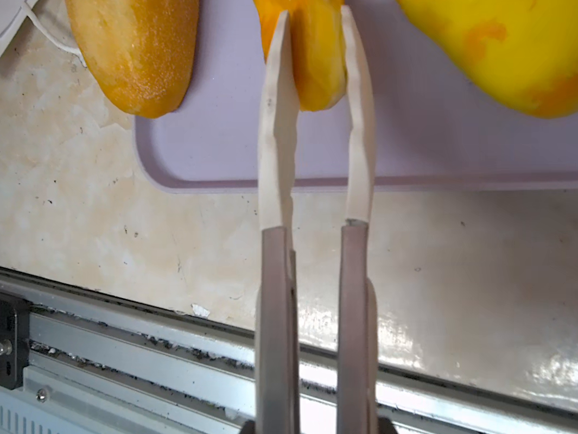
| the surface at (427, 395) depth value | 17 cm |
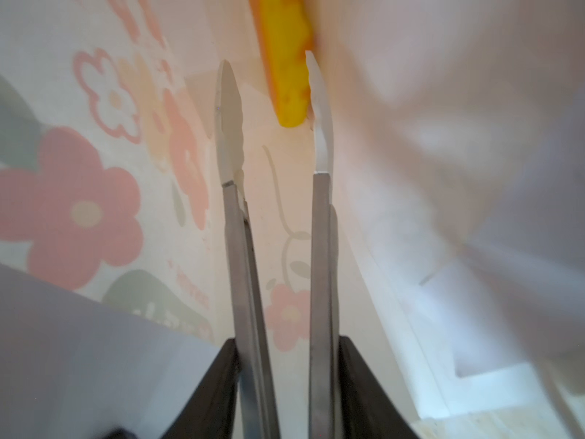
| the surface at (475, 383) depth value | 12 cm |
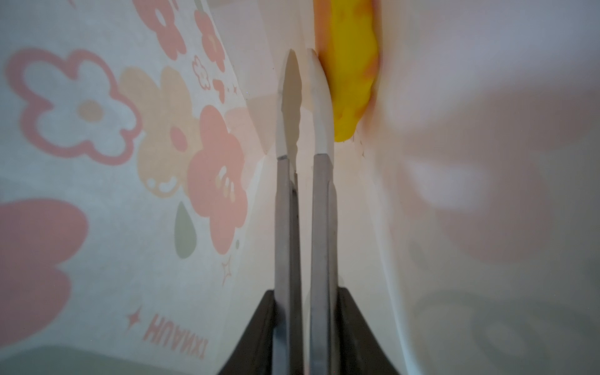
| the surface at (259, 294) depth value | 24 cm |
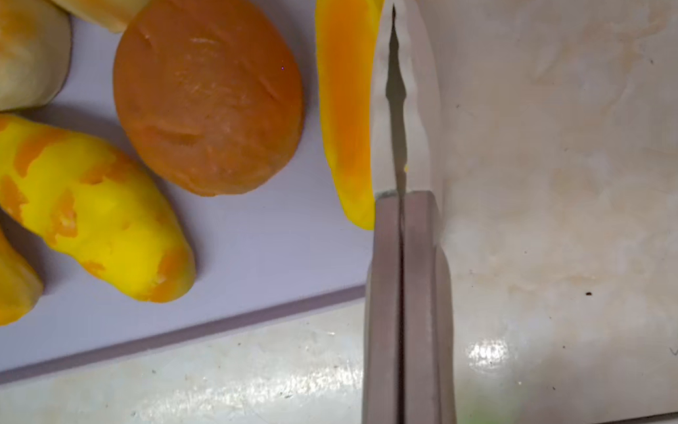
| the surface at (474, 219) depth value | 25 cm |
